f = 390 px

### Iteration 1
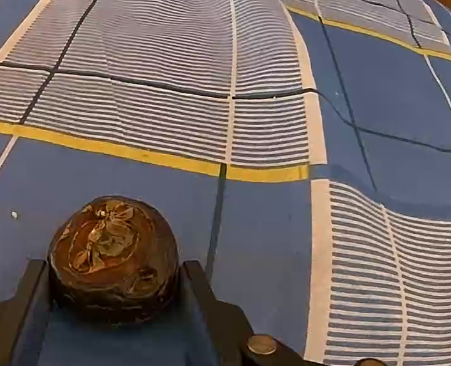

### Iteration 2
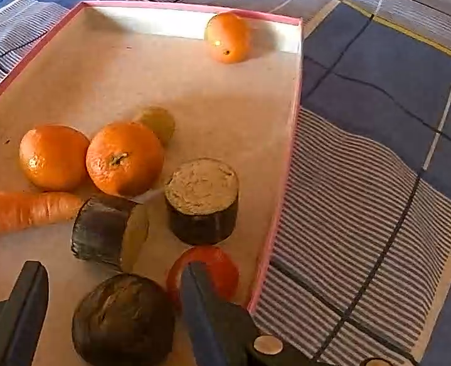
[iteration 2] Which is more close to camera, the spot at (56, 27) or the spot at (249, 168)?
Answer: The spot at (249, 168).
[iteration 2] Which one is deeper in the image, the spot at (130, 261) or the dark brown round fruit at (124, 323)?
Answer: The spot at (130, 261).
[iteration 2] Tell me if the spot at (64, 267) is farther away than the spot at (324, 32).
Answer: No.
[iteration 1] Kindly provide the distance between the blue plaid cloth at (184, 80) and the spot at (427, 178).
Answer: Approx. 5.6 in.
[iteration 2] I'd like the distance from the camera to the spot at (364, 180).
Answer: Approx. 8.4 in.
